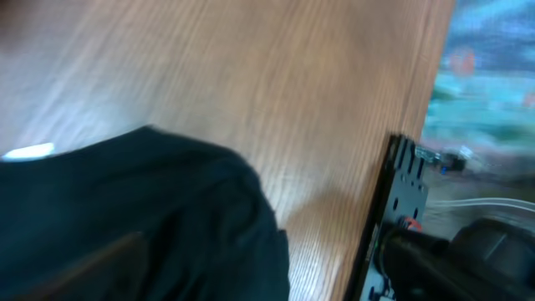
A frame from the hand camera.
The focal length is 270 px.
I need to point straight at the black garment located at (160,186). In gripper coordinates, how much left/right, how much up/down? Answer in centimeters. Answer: left 9.6 centimeters, down 6.4 centimeters
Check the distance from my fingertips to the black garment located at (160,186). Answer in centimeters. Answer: 17.8 centimeters
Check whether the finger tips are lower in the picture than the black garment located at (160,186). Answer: yes
